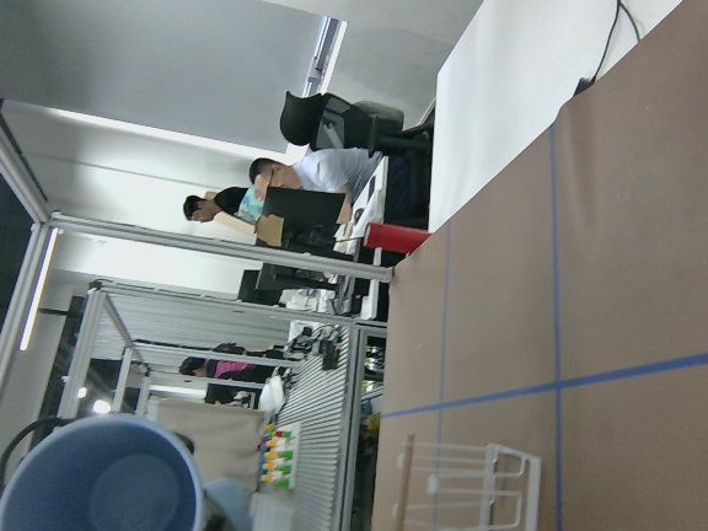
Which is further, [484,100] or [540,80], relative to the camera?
[484,100]

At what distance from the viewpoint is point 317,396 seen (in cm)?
252.2

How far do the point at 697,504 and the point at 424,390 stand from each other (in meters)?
0.743

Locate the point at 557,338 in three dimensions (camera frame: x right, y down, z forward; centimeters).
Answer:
(28.2, 10.1, 78.2)

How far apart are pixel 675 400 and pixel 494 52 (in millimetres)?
1073

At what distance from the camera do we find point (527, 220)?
913 mm

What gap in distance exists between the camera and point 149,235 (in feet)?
4.887

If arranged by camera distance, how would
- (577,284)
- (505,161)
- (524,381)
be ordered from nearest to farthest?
(577,284)
(524,381)
(505,161)

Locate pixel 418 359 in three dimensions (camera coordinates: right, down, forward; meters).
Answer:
(0.149, 0.217, 1.307)

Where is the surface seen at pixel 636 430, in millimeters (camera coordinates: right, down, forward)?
(305, 179, 610)

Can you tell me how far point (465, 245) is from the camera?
1.146 meters

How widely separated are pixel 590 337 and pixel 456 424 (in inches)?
16.25

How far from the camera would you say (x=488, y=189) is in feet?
3.524

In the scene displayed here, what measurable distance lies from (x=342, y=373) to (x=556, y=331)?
141.9cm

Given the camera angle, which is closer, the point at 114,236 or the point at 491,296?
the point at 491,296

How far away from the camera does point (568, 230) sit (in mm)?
794

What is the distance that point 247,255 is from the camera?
1546 millimetres

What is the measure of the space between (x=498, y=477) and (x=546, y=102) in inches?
27.66

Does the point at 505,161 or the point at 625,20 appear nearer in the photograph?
the point at 625,20

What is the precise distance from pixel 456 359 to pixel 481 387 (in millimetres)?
123

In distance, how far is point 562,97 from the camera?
3.438 ft

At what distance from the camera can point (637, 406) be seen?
616 mm

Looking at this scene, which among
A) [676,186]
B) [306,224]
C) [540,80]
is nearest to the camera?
[676,186]
